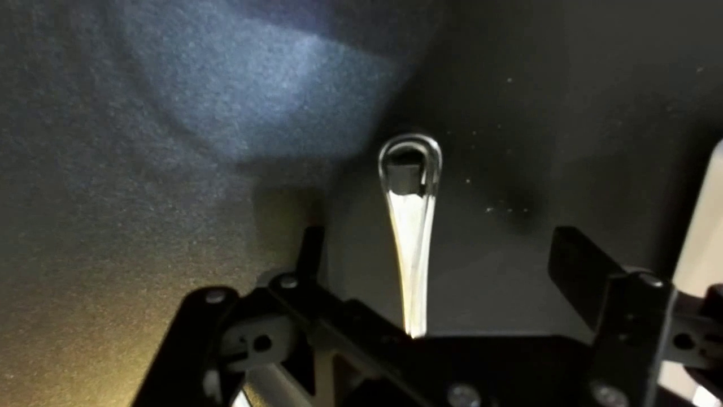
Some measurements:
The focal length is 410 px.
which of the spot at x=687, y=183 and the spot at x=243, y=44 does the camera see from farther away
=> the spot at x=687, y=183
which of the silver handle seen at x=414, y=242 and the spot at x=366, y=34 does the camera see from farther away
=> the silver handle seen at x=414, y=242
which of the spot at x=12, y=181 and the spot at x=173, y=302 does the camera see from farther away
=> the spot at x=173, y=302
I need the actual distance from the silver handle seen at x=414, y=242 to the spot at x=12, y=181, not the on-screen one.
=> around 5.9 inches
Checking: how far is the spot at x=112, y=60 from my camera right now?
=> around 5.4 inches
